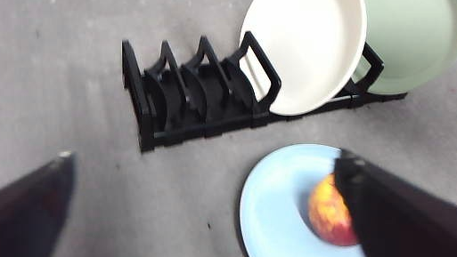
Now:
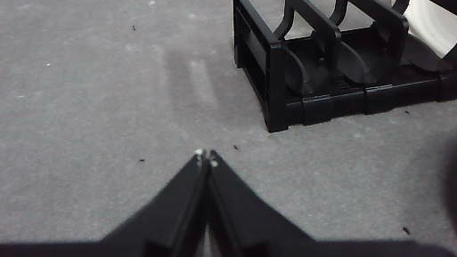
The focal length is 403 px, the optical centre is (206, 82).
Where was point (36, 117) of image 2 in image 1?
out of view
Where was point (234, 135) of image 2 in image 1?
[117, 156]
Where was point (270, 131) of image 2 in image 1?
[142, 152]
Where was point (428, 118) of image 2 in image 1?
[241, 142]
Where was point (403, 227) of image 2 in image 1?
[208, 223]
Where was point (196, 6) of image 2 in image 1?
[94, 11]
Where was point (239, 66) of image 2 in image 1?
[125, 88]
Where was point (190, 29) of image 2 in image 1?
[88, 41]
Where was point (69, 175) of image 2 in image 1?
out of view
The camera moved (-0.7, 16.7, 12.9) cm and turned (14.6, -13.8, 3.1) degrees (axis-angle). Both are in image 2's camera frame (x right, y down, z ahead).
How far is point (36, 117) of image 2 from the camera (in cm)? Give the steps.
In image 1: out of view, so can't triangulate
Depth: about 36.0 cm
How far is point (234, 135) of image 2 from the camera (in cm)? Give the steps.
In image 1: (117, 156)
Lens distortion: small
With the camera's turn undone = (117, 156) rotated by (-14.6, 13.8, -3.1) degrees = (220, 270)
Disparity in y = 270 - 135 = 135 px
Pixels from centre = 270 - 82 = 188 px
Depth = (focal length * move down - pixels from centre * move ahead) / disparity = (403 * 16.7 - 188 * 12.9) / 135 = (6730.1 - 2425.2) / 135 = 4304.9 / 135 = 31.9 cm
